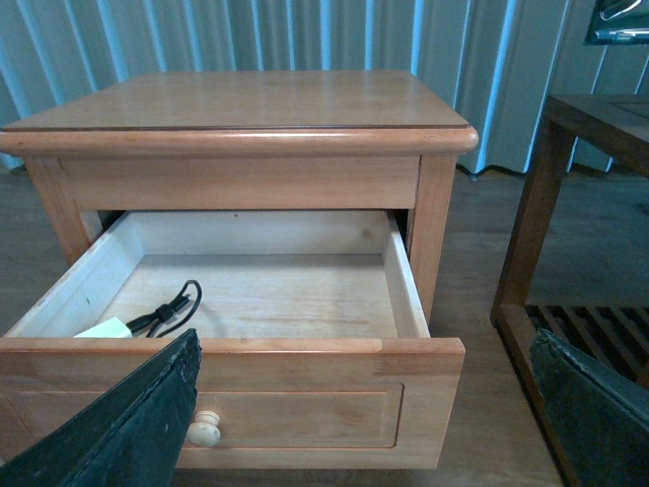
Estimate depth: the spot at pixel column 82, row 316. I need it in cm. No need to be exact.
42 centimeters
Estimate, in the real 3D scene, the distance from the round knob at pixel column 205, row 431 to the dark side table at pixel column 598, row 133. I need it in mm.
565 millimeters
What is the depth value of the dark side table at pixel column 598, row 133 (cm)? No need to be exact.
51 centimeters
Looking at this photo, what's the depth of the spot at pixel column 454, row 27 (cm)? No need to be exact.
140 centimeters
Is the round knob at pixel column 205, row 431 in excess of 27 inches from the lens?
no
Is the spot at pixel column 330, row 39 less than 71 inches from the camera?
yes
